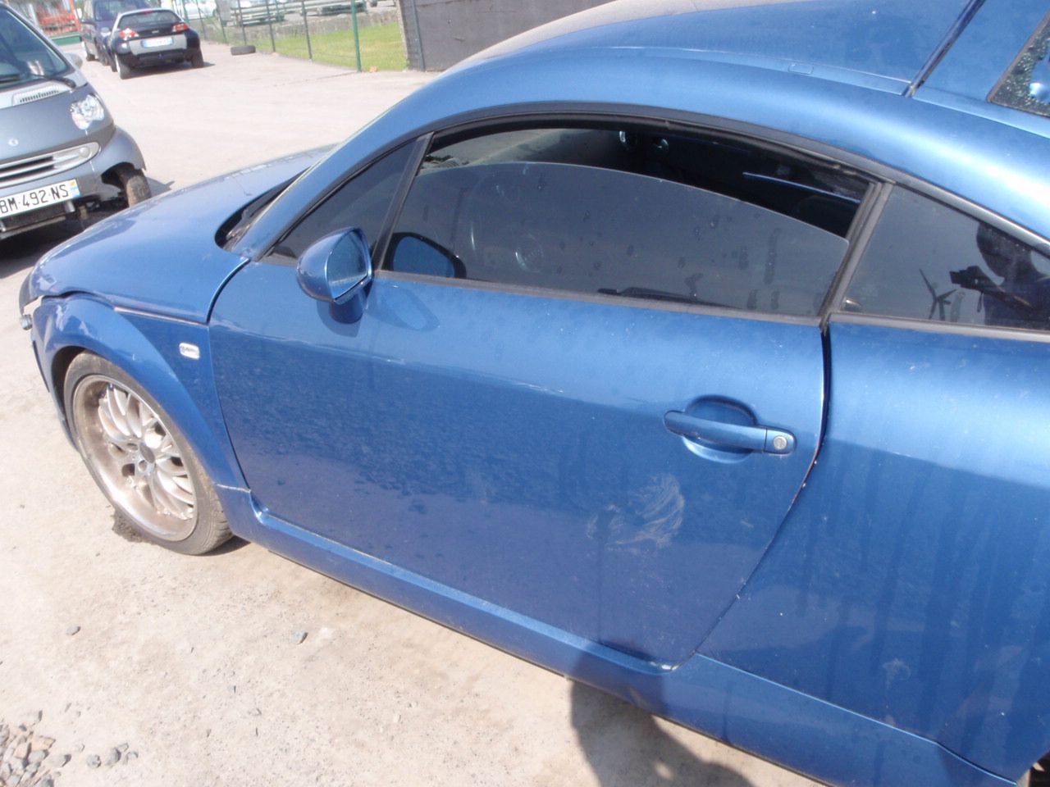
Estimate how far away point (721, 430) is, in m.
1.220
